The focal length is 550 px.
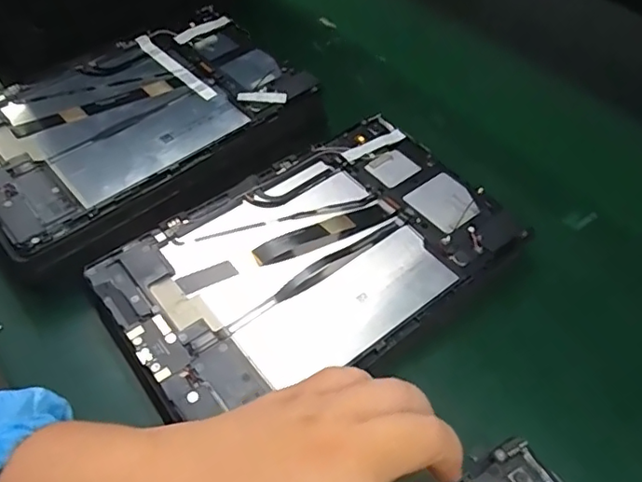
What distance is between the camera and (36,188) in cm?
33.6

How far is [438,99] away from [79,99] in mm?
286

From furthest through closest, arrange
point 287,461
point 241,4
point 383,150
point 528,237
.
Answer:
point 241,4
point 383,150
point 528,237
point 287,461

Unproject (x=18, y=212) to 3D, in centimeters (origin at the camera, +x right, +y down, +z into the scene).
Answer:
(-18.1, -1.7, 32.4)

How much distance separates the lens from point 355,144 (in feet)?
1.314

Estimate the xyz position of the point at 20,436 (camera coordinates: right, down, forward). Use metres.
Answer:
(-0.129, 0.084, 0.233)

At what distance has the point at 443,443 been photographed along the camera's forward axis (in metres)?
0.220

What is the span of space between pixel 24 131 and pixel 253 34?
0.591 meters

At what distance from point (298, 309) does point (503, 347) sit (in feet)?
0.403

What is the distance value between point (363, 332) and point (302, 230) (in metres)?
0.077

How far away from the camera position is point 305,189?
374mm

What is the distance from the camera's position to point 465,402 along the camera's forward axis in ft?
1.016

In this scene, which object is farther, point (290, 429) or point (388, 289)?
point (388, 289)

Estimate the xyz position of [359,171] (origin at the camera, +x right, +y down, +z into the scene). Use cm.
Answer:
(2.7, -4.9, 38.5)

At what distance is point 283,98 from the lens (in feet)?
1.311

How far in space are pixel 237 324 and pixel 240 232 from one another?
66mm

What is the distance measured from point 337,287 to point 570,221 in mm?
183

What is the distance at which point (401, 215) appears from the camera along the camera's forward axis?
1.172 feet

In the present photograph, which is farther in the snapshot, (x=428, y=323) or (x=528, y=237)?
(x=528, y=237)

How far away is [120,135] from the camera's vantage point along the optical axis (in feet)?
1.229

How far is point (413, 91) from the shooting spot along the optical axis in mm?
476

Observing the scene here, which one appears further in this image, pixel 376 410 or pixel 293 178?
pixel 293 178

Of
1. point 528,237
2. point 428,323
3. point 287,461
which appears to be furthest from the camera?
point 528,237
